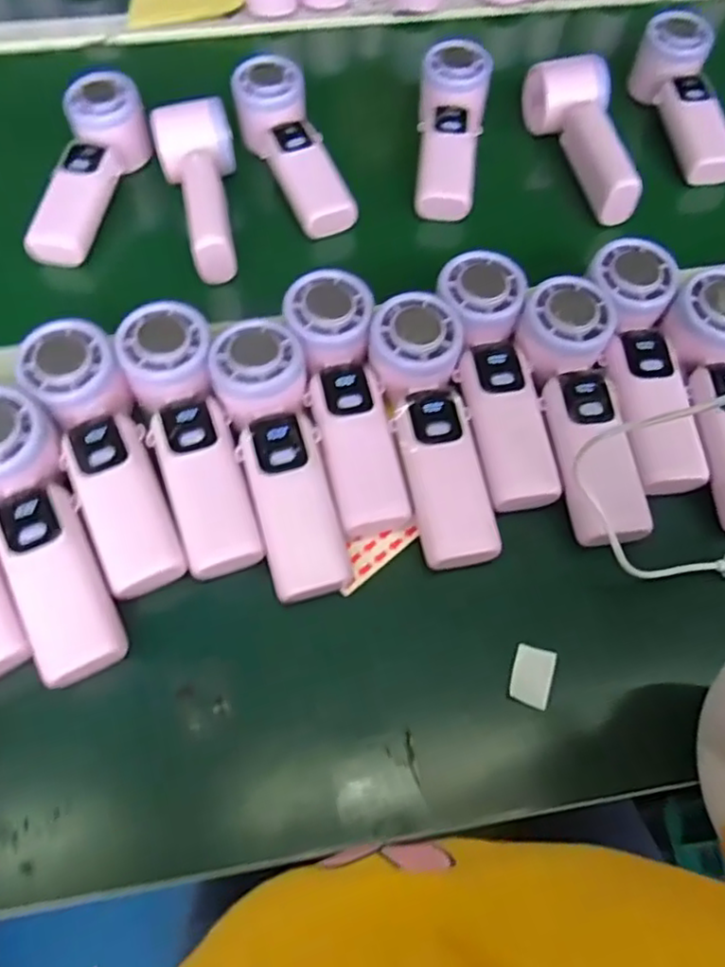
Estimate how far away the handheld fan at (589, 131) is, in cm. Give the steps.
Opposite edges: (555, 59), (604, 226)
Physical size: about 14.4 cm
Size in pixels = sqrt((604 - 555)^2 + (226 - 59)^2) = 174 px
Focal length: about 670 px
Depth = focal length * physical size / size in pixels = 670 * 14.4 / 174 = 55.4 cm
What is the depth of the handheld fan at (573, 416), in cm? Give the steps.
Opposite edges: (556, 276), (604, 545)
Physical size: about 16.7 cm
Size in pixels = sqrt((604 - 556)^2 + (545 - 276)^2) = 273 px
Depth = focal length * physical size / size in pixels = 670 * 16.7 / 273 = 41.0 cm
